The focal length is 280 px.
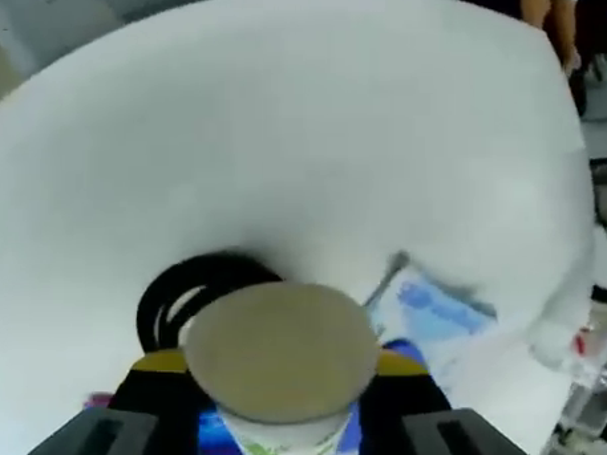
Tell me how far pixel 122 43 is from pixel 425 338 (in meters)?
0.317

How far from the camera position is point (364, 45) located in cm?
17.7

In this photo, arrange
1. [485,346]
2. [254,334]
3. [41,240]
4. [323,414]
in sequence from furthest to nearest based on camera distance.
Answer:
[485,346] → [41,240] → [254,334] → [323,414]

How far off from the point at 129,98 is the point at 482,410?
0.469 meters

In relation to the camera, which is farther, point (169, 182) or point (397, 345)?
point (397, 345)

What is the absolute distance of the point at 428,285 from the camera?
0.180 metres

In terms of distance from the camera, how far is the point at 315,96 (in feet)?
0.561

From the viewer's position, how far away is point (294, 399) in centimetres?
6.7

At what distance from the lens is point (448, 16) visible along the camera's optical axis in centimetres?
19.6

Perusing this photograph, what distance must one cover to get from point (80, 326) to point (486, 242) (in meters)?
0.331

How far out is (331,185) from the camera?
0.579ft

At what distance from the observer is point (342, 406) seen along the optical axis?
66mm

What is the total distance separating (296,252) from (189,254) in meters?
0.066

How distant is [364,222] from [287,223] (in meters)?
0.051

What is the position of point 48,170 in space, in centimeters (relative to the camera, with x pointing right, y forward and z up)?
(-17.6, 13.2, 4.0)

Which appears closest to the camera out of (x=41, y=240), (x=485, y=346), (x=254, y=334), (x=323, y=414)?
(x=323, y=414)

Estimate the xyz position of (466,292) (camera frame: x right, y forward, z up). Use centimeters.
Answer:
(14.2, 20.9, -5.5)

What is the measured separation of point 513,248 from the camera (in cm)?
22.3

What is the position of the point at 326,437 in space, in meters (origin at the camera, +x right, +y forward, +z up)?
(0.009, 0.073, -0.068)

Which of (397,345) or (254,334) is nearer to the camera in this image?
(254,334)

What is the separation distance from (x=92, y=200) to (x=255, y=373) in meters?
0.152

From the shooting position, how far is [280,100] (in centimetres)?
16.6
